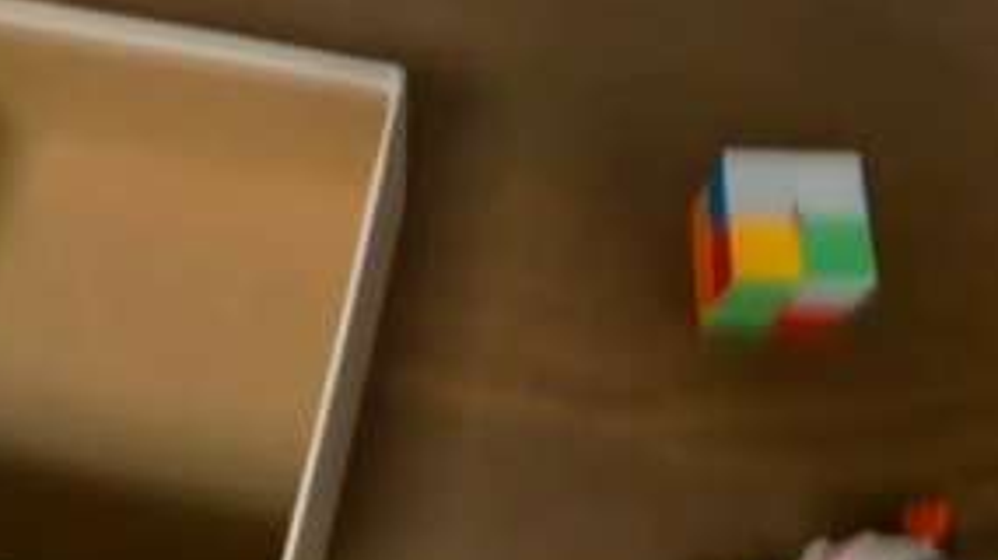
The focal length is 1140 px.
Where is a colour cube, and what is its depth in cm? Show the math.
Location: (782, 211)
Edges: (782, 152), (782, 334)
Apparent size = 334 − 152 = 182 px
Physical size ≈ 6.8 cm
Depth = focal length × physical size ÷ apparent size = 1140 × 6.8 ÷ 182 = 42.6 cm
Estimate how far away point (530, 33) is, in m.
0.491
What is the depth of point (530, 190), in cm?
46.1
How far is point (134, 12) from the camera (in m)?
0.504
